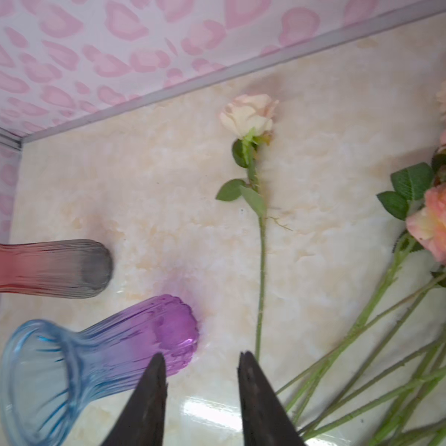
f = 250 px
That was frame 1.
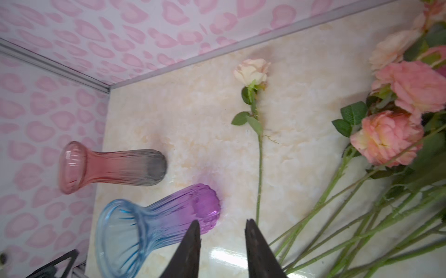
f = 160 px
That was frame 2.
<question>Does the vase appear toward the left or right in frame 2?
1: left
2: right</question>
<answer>1: left</answer>
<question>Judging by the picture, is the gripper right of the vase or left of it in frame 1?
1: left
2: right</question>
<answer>2: right</answer>
